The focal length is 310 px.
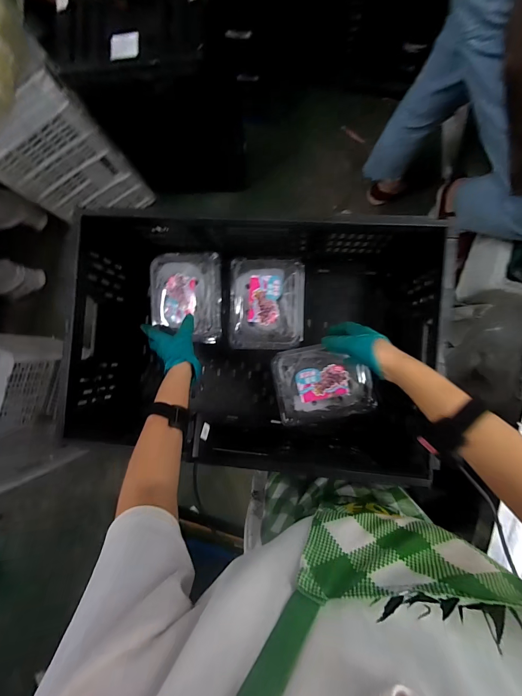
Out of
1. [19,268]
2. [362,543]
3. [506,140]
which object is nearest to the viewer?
[362,543]

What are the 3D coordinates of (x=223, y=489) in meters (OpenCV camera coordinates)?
(-0.185, 0.698, 1.538)

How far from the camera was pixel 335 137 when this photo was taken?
4.774 feet

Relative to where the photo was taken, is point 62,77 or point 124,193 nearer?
point 62,77

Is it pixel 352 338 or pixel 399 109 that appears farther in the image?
pixel 399 109

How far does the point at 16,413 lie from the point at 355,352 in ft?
5.268

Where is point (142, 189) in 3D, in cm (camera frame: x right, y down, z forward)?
(-52.0, -69.4, 136.7)

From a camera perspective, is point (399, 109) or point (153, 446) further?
point (399, 109)

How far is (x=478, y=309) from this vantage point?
37.41 inches

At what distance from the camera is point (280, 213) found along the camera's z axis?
1.606 meters

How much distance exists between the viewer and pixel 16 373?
1.320 metres

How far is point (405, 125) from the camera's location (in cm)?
99.0

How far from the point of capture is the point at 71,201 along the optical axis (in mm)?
1197

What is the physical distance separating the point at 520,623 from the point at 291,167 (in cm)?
169.1

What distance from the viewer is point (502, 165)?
2.056 ft

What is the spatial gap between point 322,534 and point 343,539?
1.6 centimetres

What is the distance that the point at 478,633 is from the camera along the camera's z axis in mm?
180

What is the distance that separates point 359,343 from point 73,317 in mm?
455

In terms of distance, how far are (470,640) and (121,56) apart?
1.287m

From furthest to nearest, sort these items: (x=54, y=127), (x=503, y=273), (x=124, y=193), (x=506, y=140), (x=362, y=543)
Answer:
(x=124, y=193) → (x=54, y=127) → (x=503, y=273) → (x=506, y=140) → (x=362, y=543)

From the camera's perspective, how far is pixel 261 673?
164 mm

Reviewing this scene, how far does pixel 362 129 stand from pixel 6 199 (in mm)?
1711

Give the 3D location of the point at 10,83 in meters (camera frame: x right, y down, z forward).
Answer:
(-0.656, -0.694, 0.818)
